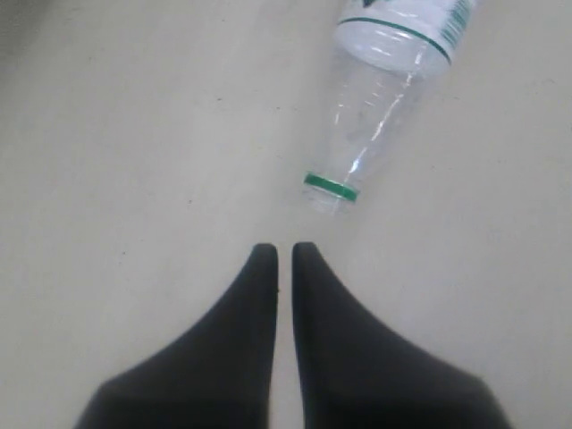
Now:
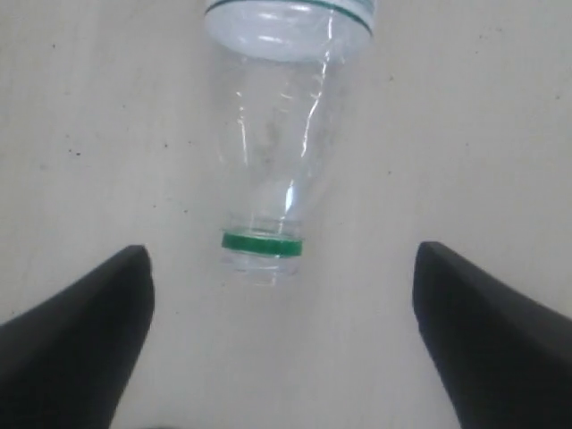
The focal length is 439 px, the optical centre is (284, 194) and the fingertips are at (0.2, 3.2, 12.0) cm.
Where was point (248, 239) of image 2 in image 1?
[323, 180]
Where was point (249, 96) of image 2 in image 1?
[350, 88]
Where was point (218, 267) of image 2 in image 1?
[297, 195]
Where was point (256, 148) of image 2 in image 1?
[345, 125]
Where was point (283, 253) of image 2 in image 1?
[343, 196]
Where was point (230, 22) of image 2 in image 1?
[353, 33]
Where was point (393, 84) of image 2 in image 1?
[457, 102]
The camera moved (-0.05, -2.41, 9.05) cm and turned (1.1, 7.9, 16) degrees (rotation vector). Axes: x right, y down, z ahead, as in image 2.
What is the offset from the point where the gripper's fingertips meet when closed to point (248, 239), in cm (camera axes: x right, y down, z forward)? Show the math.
In image 1: (323, 180)
Lens distortion: small
Without the rotation = (323, 180) rotated by (-1.1, -7.9, -16) degrees = (259, 187)
Parallax in y = 187 - 239 = -52 px
Pixels from centre = 187 - 194 = -7 px
Depth = (focal length · move down - pixels from centre · move ahead) / parallax = (439 · (-2.41) - (-7) · 9.05) / (-52) = (-1057.99 - (-63.35)) / (-52) = -994.64 / (-52) = 19.1 cm
Right of the camera = (x - centre x) · depth / focal length = (248 - 284) · 19.1 / 439 = -1.6 cm
Down from the camera = (y - centre y) · depth / focal length = (239 - 194) · 19.1 / 439 = 2.0 cm
Offset = (right, down, depth) - fingertips = (-1.6, 2.0, 19.1) - (0.2, 3.2, 12.0) = (-1.8, -1.2, 7.1) cm
If I closed now, would that point be between the fingertips? no
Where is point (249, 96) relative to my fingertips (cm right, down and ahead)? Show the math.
In image 1: (350, 88)
Lens distortion: small
Without the rotation = (350, 88) rotated by (-1.1, -7.9, -16) degrees = (259, 92)
Parallax in x = 259 - 249 = 10 px
Pixels from centre = 259 - 284 = -25 px
Depth = (focal length · move right - pixels from centre · move ahead) / parallax = (439 · (-0.05) - (-25) · 9.05) / 10 = (-21.95 - (-226.25)) / 10 = 204.3 / 10 = 20.4 cm
Right of the camera = (x - centre x) · depth / focal length = (249 - 284) · 20.4 / 439 = -1.6 cm
Down from the camera = (y - centre y) · depth / focal length = (96 - 194) · 20.4 / 439 = -4.6 cm
Offset = (right, down, depth) - fingertips = (-1.6, -4.6, 20.4) - (0.2, 3.2, 12.0) = (-1.8, -7.8, 8.4) cm
If I closed now, would that point be between the fingertips? no
